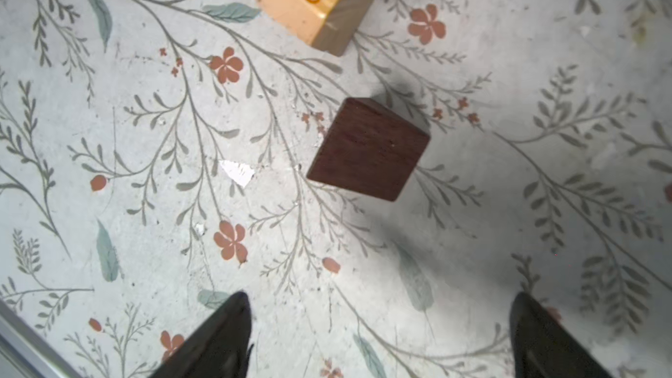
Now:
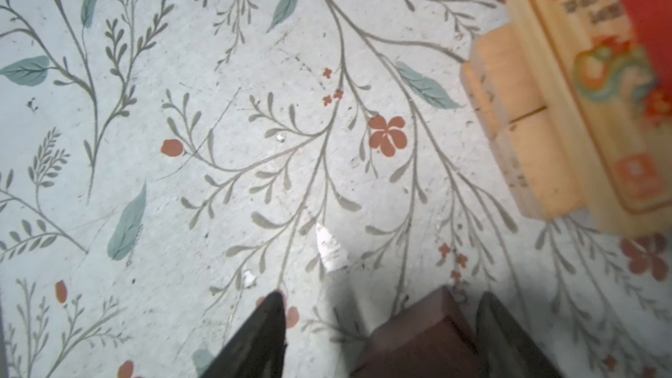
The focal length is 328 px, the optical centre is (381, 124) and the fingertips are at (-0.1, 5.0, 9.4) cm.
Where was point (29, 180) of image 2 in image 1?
[24, 274]
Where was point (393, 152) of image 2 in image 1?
[238, 76]
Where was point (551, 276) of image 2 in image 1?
[377, 85]
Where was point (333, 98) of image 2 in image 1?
[177, 67]
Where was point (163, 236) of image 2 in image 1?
[132, 243]
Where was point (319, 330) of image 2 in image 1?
[260, 226]
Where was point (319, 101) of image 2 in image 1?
[170, 76]
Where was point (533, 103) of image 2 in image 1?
out of view
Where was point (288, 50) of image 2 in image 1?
[127, 55]
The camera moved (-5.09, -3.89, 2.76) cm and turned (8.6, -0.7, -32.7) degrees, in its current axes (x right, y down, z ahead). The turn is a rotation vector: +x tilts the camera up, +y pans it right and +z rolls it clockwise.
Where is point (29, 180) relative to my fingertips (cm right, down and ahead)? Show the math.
Match in image 1: (24, 274)
Lens distortion: small, but non-square pixels can throw off triangulation
Estimated depth ≈ 14.9 cm
Right of the camera = (x - centre x) × depth / focal length = (29 - 381) × 14.9 / 328 = -16.0 cm
Down from the camera = (y - centre y) × depth / focal length = (180 - 124) × 14.9 / 328 = 2.5 cm
From the fingertips = (right, down, depth) - fingertips = (-16.0, 2.5, 14.9) - (-0.1, 5.0, 9.4) = (-15.9, -2.5, 5.5) cm
Between the fingers? no
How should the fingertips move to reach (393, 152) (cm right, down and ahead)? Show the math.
Match in image 1: (238, 76)
Lens distortion: small
With the camera's turn undone = (238, 76) rotated by (-8.6, 0.7, 32.7) degrees = (280, 57)
Parallax in x = 280 - 393 = -113 px
Pixels from centre = 280 - 381 = -101 px
Depth = (focal length × move right - pixels from centre × move ahead) / parallax = (328 × (-5.09) - (-101) × 2.76) / (-113) = (-1669.52 - (-278.76)) / (-113) = -1390.76 / (-113) = 12.3 cm
Right of the camera = (x - centre x) × depth / focal length = (393 - 381) × 12.3 / 328 = 0.5 cm
Down from the camera = (y - centre y) × depth / focal length = (152 - 124) × 12.3 / 328 = 1.1 cm
From the fingertips = (right, down, depth) - fingertips = (0.5, 1.1, 12.3) - (-0.1, 5.0, 9.4) = (0.6, -3.9, 2.9) cm
Between the fingers? no
